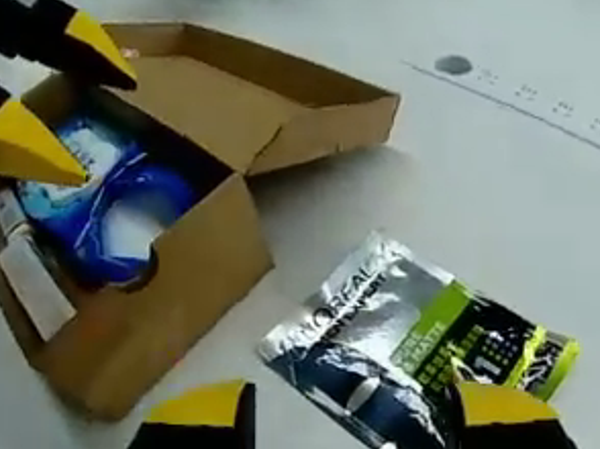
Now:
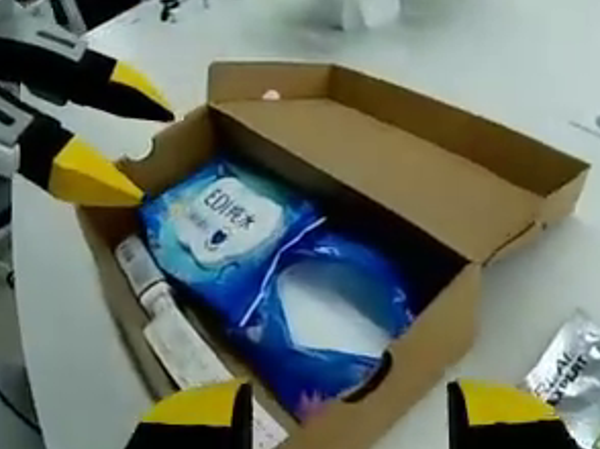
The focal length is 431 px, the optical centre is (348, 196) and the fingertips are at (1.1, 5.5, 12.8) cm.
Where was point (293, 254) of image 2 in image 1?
[117, 184]
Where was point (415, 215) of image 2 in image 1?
[200, 138]
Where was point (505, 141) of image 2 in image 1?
[297, 71]
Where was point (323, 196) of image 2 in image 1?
[143, 133]
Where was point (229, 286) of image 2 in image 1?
[70, 218]
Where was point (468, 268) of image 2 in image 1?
[232, 178]
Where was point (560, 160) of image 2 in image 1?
[354, 86]
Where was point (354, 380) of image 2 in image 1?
[133, 275]
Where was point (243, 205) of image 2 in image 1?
[89, 149]
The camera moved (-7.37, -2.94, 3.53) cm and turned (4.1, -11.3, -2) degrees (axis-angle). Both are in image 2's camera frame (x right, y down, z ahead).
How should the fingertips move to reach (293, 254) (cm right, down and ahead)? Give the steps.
Same point in image 1: (117, 184)
Lens distortion: too large to triangulate
Depth: about 27.2 cm
Right of the camera = (x - centre x) * depth / focal length = (293 - 348) * 27.2 / 431 = -3.5 cm
Down from the camera = (y - centre y) * depth / focal length = (254 - 196) * 27.2 / 431 = 3.7 cm
Offset = (right, down, depth) - fingertips = (-3.5, 3.7, 27.2) - (1.1, 5.5, 12.8) = (-4.6, -1.8, 14.4) cm
Between the fingers? no
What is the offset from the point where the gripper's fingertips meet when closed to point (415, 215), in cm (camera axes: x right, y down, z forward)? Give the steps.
Same point in image 1: (200, 138)
Lens distortion: small
Corrected for the turn = (200, 138) rotated by (-4.1, 11.3, 2) degrees = (292, 168)
Disparity in x = 292 - 415 = -123 px
Pixels from centre = 292 - 348 = -56 px
Depth = (focal length * move right - pixels from centre * move ahead) / disparity = (431 * (-7.37) - (-56) * 3.53) / (-123) = (-3176.47 - (-197.68)) / (-123) = -2978.79 / (-123) = 24.2 cm
Right of the camera = (x - centre x) * depth / focal length = (415 - 348) * 24.2 / 431 = 3.8 cm
Down from the camera = (y - centre y) * depth / focal length = (215 - 196) * 24.2 / 431 = 1.1 cm
Offset = (right, down, depth) - fingertips = (3.8, 1.1, 24.2) - (1.1, 5.5, 12.8) = (2.7, -4.4, 11.4) cm
Between the fingers? no
